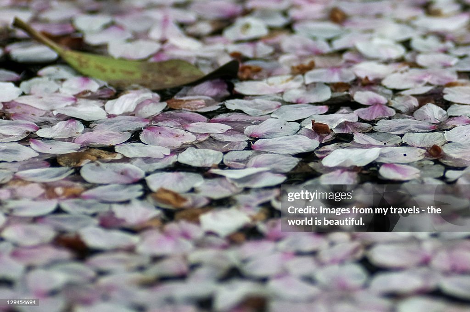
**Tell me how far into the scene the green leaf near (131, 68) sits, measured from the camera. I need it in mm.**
251mm

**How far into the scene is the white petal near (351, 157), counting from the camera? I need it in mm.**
201mm

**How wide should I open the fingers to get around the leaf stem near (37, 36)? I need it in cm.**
0.2cm

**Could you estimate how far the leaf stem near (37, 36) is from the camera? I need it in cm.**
25.6cm

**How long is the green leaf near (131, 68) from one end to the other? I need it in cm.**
6.3cm

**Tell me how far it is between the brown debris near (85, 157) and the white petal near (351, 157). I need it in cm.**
6.0cm

